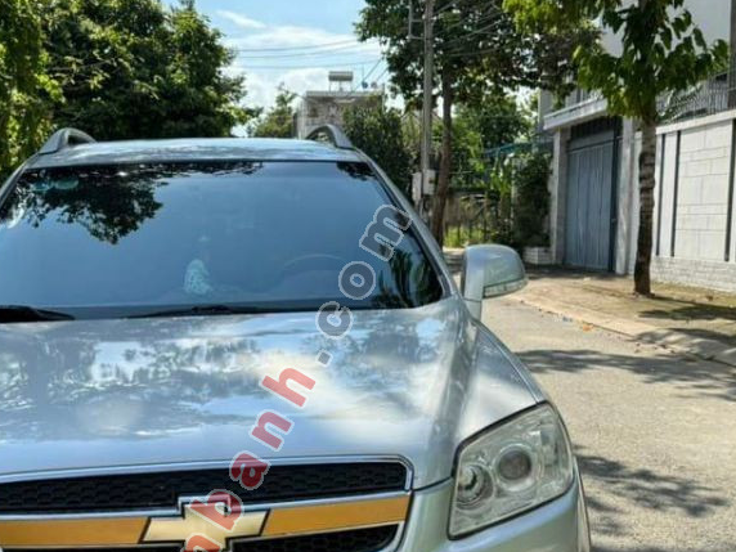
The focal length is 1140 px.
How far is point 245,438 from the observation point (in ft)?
7.52

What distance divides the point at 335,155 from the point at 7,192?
1187 millimetres

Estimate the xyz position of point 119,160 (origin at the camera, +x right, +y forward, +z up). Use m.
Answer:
(-0.90, 4.17, 0.42)

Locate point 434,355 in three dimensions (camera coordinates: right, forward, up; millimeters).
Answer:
(166, 2861, -202)

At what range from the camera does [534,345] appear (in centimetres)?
1184

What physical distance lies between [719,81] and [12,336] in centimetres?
1723

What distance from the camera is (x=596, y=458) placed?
629 centimetres

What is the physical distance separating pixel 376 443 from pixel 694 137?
686 inches

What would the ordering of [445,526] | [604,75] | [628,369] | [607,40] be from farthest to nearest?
[607,40], [604,75], [628,369], [445,526]

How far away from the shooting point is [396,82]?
33591 millimetres

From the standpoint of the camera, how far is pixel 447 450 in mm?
2379

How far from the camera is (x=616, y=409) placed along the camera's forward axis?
26.0 feet

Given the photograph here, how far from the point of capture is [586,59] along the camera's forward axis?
16447 mm

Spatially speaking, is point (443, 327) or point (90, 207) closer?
point (443, 327)

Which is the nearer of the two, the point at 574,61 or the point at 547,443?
the point at 547,443

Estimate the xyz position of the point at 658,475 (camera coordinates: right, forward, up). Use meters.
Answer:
(1.52, 5.91, -1.04)

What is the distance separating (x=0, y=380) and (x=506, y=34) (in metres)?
29.3

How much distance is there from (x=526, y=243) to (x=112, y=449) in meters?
27.7

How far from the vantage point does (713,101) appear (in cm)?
1873

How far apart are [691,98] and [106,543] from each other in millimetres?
18602

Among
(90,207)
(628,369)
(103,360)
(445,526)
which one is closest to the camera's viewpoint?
(445,526)

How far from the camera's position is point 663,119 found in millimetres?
18514

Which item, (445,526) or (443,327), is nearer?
(445,526)
